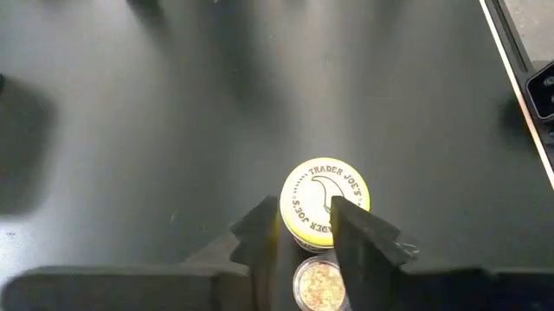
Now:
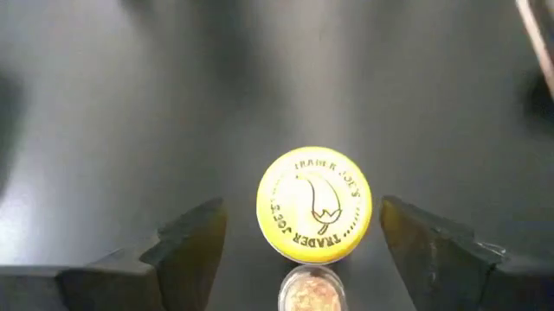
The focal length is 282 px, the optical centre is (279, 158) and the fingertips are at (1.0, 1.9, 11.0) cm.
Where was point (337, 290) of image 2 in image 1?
[341, 275]
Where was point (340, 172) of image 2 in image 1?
[345, 175]
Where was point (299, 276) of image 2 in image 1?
[311, 264]
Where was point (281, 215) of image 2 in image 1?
[301, 208]
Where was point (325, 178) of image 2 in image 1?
[334, 180]
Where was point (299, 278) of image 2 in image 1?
[311, 265]
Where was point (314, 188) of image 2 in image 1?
[325, 188]
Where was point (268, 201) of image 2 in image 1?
[290, 198]
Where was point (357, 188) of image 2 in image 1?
[359, 188]
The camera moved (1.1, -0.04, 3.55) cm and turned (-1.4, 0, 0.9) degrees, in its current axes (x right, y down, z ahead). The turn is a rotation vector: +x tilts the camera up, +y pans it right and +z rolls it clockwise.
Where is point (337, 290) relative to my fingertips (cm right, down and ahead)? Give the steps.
In image 1: (341, 275)
Lens distortion: small
Corrected for the turn = (341, 275) rotated by (1.4, 0, -0.9) degrees = (342, 266)
Parallax in y = 266 − 290 = -24 px
Pixels from centre = 266 − 158 = 108 px
Depth = (focal length × move down − pixels from centre × move ahead) ÷ parallax = (282 × (-0.04) − 108 × 3.55) ÷ (-24) = (-11.28 − 383.4) ÷ (-24) = -394.68 ÷ (-24) = 16.4 cm
Right of the camera = (x − centre x) × depth ÷ focal length = (337 − 279) × 16.4 ÷ 282 = 3.4 cm
Down from the camera = (y − centre y) × depth ÷ focal length = (290 − 158) × 16.4 ÷ 282 = 7.7 cm
Offset = (right, down, depth) − fingertips = (3.4, 7.7, 16.4) − (1.0, 1.9, 11.0) = (2.4, 5.8, 5.4) cm
Between the fingers? no
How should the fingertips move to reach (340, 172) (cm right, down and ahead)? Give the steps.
In image 1: (345, 175)
Lens distortion: small
Corrected for the turn = (345, 175) rotated by (1.4, 0, -0.9) degrees = (345, 167)
Parallax in x = 345 − 340 = 5 px, too small to triangulate
Depth by eye ≈ 11.9 cm
Right of the camera = (x − centre x) × depth ÷ focal length = (340 − 279) × 11.9 ÷ 282 = 2.6 cm
Down from the camera = (y − centre y) × depth ÷ focal length = (172 − 158) × 11.9 ÷ 282 = 0.6 cm
Offset = (right, down, depth) − fingertips = (2.6, 0.6, 11.9) − (1.0, 1.9, 11.0) = (1.6, -1.3, 0.9) cm
Between the fingers? maybe
